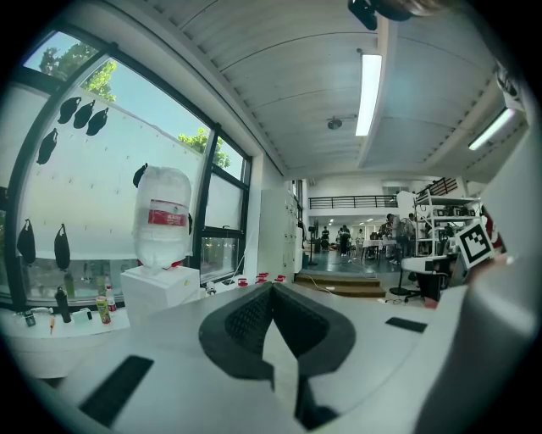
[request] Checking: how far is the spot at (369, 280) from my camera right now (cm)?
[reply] 221.1 cm.
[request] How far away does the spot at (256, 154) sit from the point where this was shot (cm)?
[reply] 238.3 cm.
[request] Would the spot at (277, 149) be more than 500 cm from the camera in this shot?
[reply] No.
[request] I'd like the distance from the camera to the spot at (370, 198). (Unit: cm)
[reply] 409.6 cm.
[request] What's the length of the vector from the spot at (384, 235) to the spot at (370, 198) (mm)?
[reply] 1480 mm.
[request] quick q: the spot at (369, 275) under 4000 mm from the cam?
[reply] Yes.
